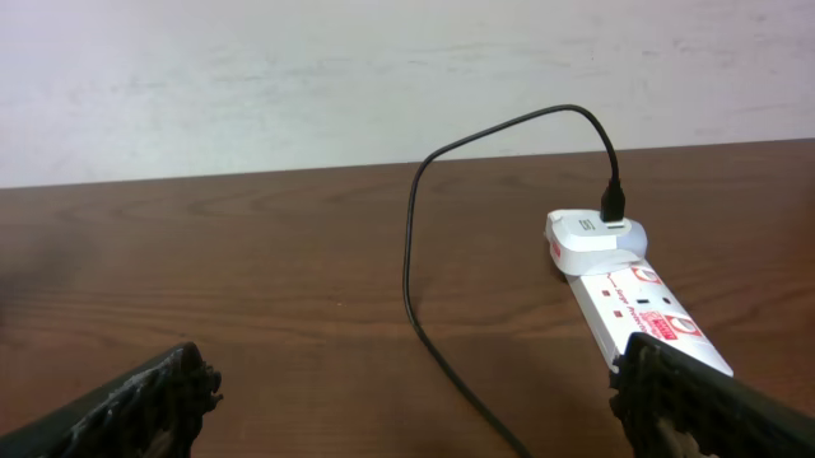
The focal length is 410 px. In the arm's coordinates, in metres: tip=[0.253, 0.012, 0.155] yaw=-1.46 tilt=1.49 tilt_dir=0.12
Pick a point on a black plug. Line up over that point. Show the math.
Black plug: pixel (613, 202)
Spot straight below the gripper: below the image
Offset right in the image ≈ 0.156 m
Offset up in the image ≈ 0.229 m
Image right, in the arm's axes = (cos(yaw), sin(yaw)) = (cos(-1.46), sin(-1.46)) = (0.111, -0.994)
Image up, in the arm's axes = (-sin(yaw), cos(yaw)) = (0.994, 0.111)
Move = offset right × image right + offset up × image up = 0.156 × (0.111, -0.994) + 0.229 × (0.994, 0.111) = (0.245, -0.130) m
Target = tip + move = (0.253, 0.012) + (0.245, -0.130) = (0.498, -0.118) m
Distance to move = √(0.245² + (-0.130)²) = 0.277 m
Lined up already (within 0.02 m)? 0.277 ≥ 0.02, so no
